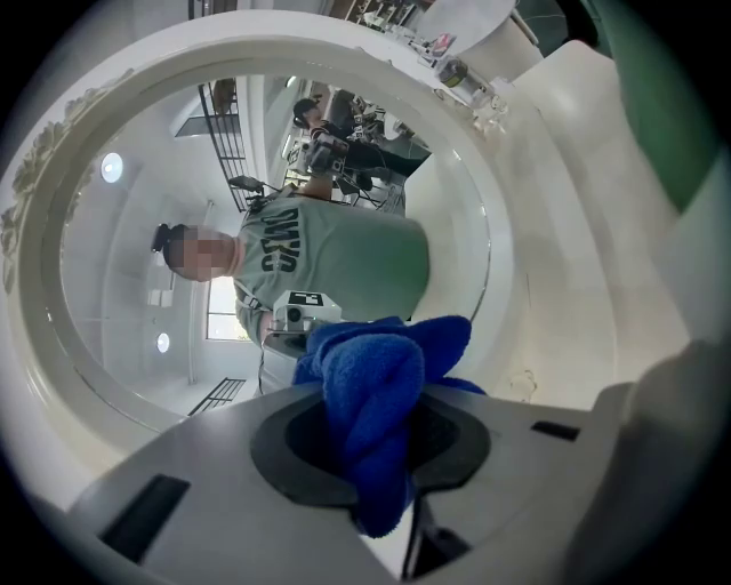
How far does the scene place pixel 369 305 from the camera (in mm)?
575

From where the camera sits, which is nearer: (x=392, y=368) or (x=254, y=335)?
(x=392, y=368)

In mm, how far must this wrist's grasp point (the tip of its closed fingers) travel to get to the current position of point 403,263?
496

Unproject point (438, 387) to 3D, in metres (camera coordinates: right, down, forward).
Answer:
(0.042, 0.056, 0.088)

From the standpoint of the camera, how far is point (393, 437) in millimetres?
67

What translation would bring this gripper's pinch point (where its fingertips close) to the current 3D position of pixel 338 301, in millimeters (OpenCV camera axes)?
(-92, -25, 431)

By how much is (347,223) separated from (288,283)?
0.267 meters

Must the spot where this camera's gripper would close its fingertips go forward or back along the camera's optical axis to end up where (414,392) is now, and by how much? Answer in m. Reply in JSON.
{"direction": "back", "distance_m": 0.034}

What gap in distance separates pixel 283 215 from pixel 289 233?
0.083 meters

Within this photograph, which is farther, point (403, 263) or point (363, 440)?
point (403, 263)

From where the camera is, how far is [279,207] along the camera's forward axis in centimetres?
53.8

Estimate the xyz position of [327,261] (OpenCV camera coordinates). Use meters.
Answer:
(-0.114, -0.093, 0.508)

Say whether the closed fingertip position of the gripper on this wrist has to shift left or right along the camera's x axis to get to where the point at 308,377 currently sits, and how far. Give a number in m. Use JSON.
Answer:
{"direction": "left", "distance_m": 0.045}

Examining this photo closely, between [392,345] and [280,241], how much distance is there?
1.775 feet

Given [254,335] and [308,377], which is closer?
[308,377]

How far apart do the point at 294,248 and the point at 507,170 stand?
56.7 centimetres

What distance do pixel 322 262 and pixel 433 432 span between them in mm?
494

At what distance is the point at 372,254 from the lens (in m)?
0.541

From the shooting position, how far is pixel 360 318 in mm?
589

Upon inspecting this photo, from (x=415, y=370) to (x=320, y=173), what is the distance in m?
0.579

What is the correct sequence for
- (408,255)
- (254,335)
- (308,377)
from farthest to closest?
(408,255), (254,335), (308,377)

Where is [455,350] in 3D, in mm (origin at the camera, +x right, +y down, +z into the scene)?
(61, 40, 107)

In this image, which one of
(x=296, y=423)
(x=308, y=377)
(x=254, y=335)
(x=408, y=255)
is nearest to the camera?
(x=296, y=423)

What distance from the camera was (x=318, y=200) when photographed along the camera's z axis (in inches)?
22.48

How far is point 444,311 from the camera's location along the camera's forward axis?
1.618 feet

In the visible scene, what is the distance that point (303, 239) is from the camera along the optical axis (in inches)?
19.75

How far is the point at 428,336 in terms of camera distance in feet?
0.350
